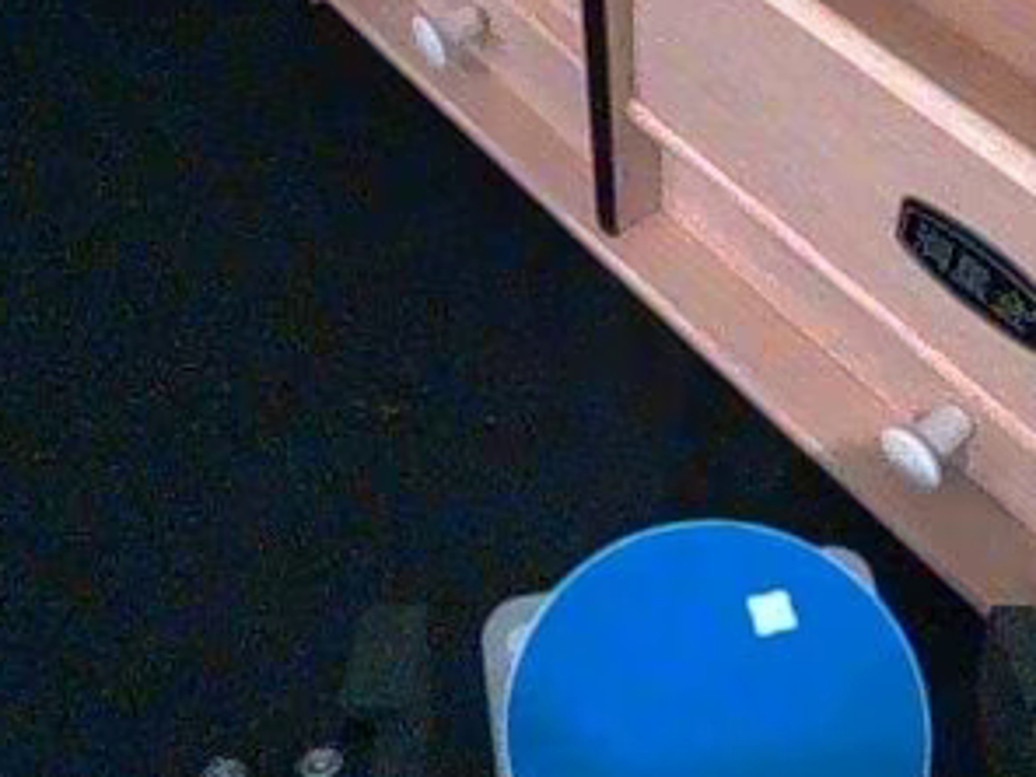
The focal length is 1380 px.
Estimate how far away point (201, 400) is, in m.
0.265
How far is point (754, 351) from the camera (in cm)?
26.4
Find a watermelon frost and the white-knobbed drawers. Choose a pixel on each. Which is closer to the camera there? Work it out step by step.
Watermelon frost: pixel (715, 722), depth ≈ 17.1 cm
White-knobbed drawers: pixel (929, 435), depth ≈ 23.1 cm
Depths: 17.1 < 23.1
Answer: watermelon frost
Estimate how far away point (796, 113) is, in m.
0.215
